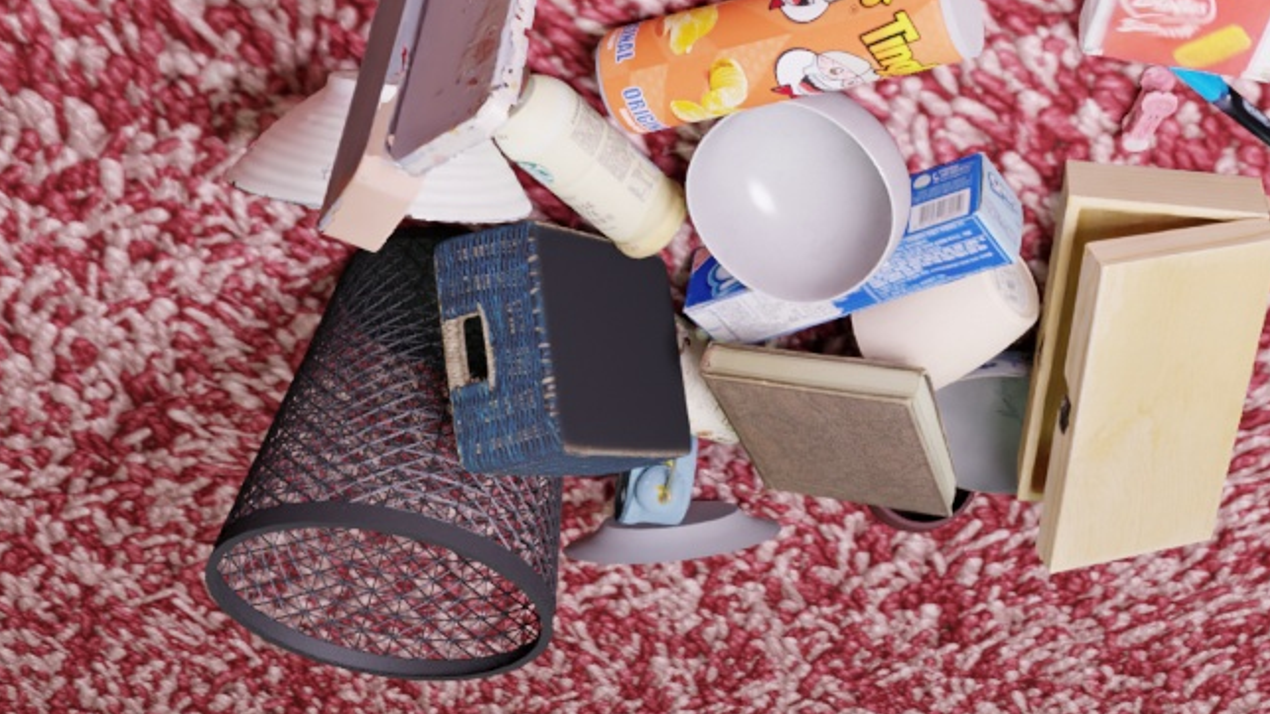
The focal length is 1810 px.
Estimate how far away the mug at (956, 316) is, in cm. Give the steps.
Edges: (860, 353), (1039, 295)
Physical size ≈ 12.5 cm
Apparent size = √((1039 − 860)² + (353 − 295)²) = 188 px
Distance from the camera = focal length × physical size ÷ apparent size = 1810 × 12.5 ÷ 188 = 120.3 cm
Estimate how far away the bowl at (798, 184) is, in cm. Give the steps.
Edges: (685, 193), (911, 193)
Physical size ≈ 13.6 cm
Apparent size = 911 − 685 = 226 px
Distance from the camera = focal length × physical size ÷ apparent size = 1810 × 13.6 ÷ 226 = 108.9 cm
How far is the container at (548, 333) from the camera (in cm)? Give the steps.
Edges: (443, 347), (678, 347)
Physical size ≈ 14.9 cm
Apparent size = 678 − 443 = 235 px
Distance from the camera = focal length × physical size ÷ apparent size = 1810 × 14.9 ÷ 235 = 114.8 cm
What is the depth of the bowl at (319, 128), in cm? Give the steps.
Edges: (232, 168), (532, 205)
Physical size ≈ 17.9 cm
Apparent size = √((532 − 232)² + (205 − 168)²) = 302 px
Distance from the camera = focal length × physical size ÷ apparent size = 1810 × 17.9 ÷ 302 = 107.3 cm
